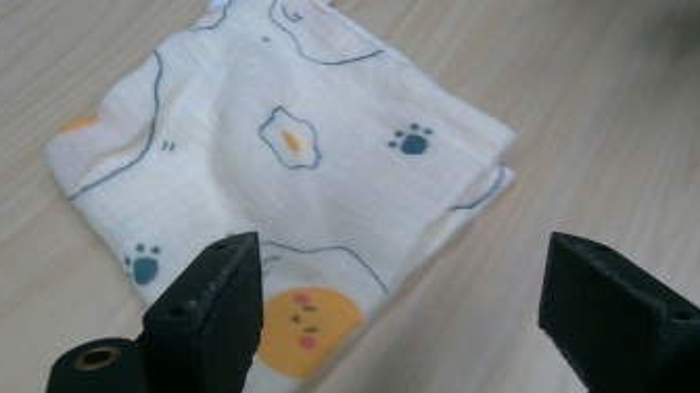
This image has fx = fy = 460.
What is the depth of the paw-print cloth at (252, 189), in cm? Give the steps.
Real size ~ 14.5 cm
Endpoints: (145, 297), (392, 50)
Size in the image = sqrt((392 - 145)**2 + (297 - 50)**2) = 349 px
Depth = focal length * real size / size in the image = 460 * 14.5 / 349 = 19.1 cm
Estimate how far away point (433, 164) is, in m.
0.18
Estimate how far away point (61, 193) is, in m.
0.19
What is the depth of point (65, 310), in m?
0.17
